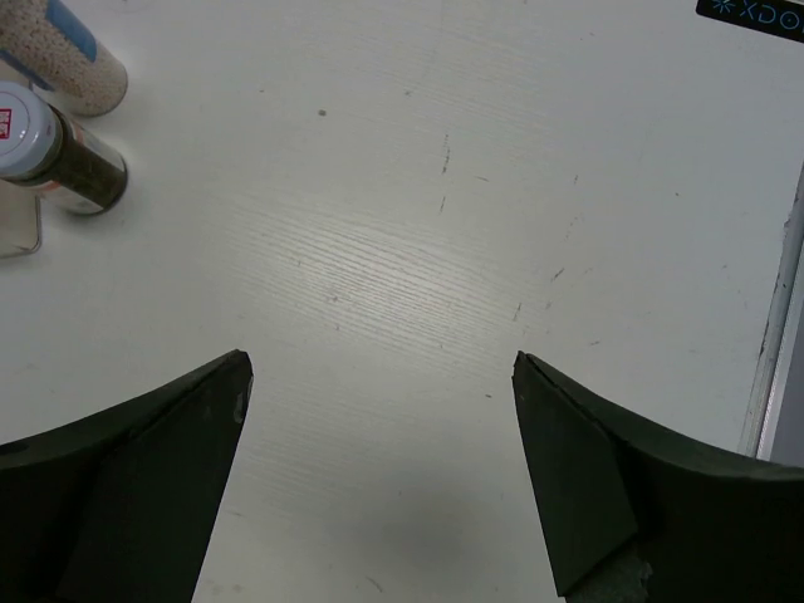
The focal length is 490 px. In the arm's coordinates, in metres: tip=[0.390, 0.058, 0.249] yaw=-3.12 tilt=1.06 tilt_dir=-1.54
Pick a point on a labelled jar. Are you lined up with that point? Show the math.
Labelled jar: at (52, 157)
Spot straight below the gripper: (402, 383)
Offset right in the picture ≈ -0.232 m
Offset up in the picture ≈ 0.145 m
Picture right, in the arm's axes = (cos(yaw), sin(yaw)) = (cos(-3.12), sin(-3.12)) = (-1.000, -0.022)
Picture up, in the arm's axes = (-sin(yaw), cos(yaw)) = (0.022, -1.000)
Move = offset right · picture right + offset up · picture up = -0.232 · (-1.000, -0.022) + 0.145 · (0.022, -1.000) = (0.235, -0.140) m
Target = tip + move = (0.390, 0.058) + (0.235, -0.140) = (0.625, -0.082) m
Length of the move = √(0.235² + (-0.140)²) = 0.274 m
Lined up (within 0.02 m)? 0.274 ≥ 0.02, so no
